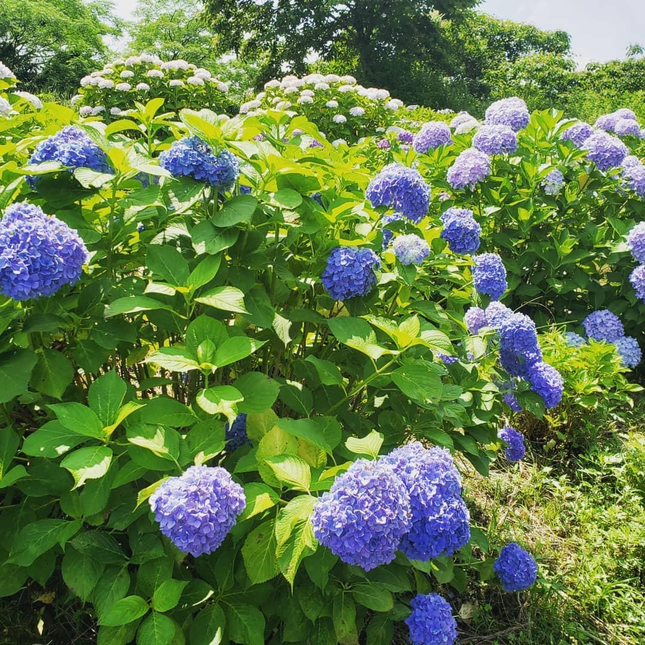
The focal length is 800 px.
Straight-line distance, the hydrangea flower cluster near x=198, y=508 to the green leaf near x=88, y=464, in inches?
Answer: about 9.0 in
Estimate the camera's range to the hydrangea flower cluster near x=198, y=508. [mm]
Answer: about 1408 mm
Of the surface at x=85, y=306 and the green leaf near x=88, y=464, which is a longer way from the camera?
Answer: the surface at x=85, y=306
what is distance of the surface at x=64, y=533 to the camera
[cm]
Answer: about 164.9 cm
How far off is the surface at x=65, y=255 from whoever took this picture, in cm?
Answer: about 155.7 cm
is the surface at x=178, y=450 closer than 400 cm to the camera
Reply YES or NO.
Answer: YES
